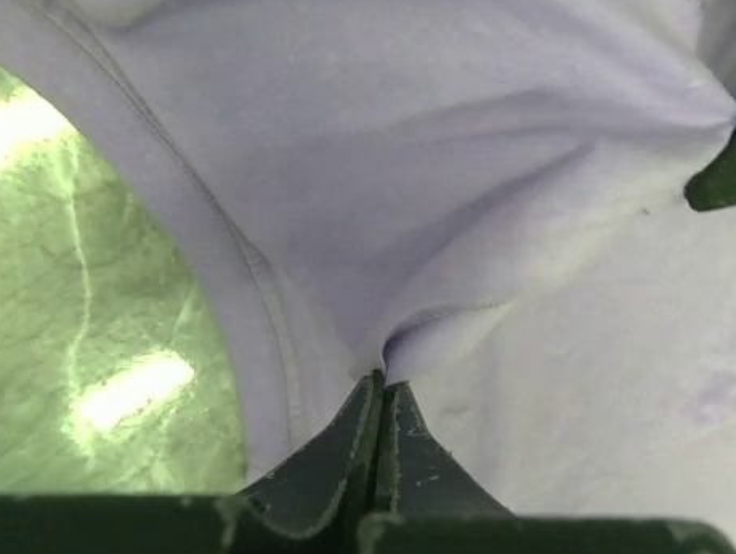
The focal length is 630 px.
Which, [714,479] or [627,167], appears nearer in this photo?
[627,167]

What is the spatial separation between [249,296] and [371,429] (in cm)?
12.4

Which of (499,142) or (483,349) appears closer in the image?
(499,142)

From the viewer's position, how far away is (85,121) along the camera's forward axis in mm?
195

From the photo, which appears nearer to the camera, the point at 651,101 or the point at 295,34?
the point at 295,34

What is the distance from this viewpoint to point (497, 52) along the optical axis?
21.1cm

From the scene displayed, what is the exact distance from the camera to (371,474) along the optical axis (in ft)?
0.294

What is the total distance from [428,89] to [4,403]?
0.565 feet

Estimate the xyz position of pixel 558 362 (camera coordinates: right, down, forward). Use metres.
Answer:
(0.085, 0.038, 0.271)

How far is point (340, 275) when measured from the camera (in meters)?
0.223

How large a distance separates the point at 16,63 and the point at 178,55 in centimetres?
4.4

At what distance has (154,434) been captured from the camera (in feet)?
0.739

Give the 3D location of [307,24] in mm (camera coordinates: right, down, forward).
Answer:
(-18, -75, 195)

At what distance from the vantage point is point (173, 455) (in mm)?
229

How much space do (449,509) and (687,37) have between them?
233mm

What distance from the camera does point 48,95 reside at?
0.626ft

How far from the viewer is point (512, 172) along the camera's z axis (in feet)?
0.739

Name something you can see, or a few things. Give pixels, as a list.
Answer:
- pinched cloth [432,333]
